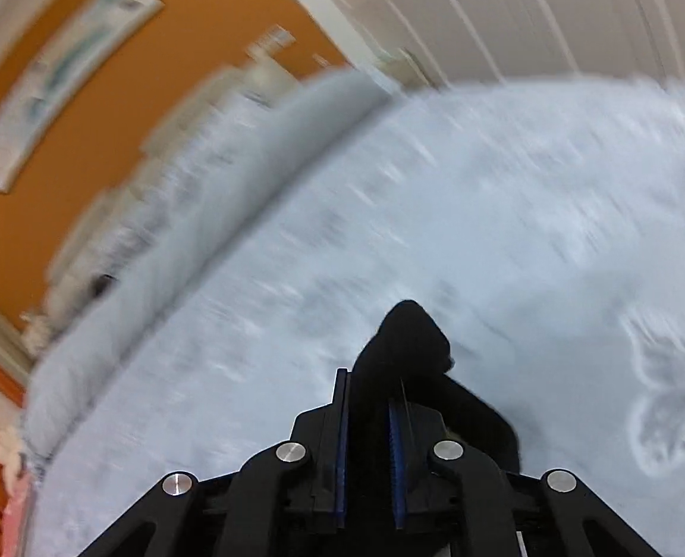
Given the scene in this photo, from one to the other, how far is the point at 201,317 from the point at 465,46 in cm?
144.3

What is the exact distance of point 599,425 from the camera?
140mm

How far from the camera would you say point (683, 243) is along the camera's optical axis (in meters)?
0.158

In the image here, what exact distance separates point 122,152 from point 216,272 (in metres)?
1.476

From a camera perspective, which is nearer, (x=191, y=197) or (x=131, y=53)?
(x=191, y=197)

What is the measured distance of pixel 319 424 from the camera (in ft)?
0.310

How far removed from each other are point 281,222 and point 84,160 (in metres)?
1.717

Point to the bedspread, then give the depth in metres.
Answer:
[544, 246], 0.243 metres

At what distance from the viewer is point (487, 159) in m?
0.374

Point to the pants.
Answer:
(408, 342)

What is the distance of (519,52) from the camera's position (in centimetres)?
104.6

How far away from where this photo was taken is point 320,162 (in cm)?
81.0

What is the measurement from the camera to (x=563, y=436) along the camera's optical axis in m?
0.151

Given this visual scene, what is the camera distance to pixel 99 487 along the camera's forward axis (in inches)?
18.91

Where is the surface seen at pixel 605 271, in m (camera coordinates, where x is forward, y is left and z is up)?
(0.192, -0.167, 0.006)

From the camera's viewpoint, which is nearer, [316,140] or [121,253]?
[316,140]

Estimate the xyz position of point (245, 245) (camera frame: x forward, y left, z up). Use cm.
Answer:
(76.0, 20.5, 7.0)

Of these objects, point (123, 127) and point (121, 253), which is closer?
point (121, 253)

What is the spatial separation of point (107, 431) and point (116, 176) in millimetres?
1597
